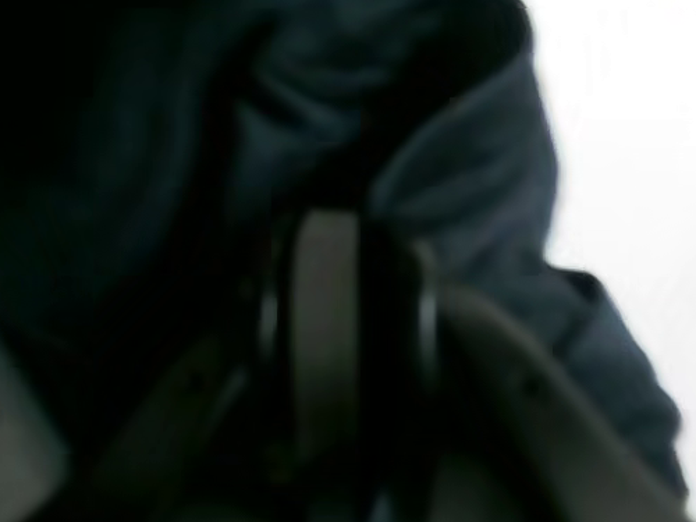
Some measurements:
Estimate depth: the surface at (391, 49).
around 18.1 centimeters
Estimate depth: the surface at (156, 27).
around 15.6 centimeters
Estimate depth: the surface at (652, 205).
around 25.9 centimeters
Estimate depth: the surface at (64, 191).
around 15.0 centimeters
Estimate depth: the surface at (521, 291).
around 20.3 centimeters
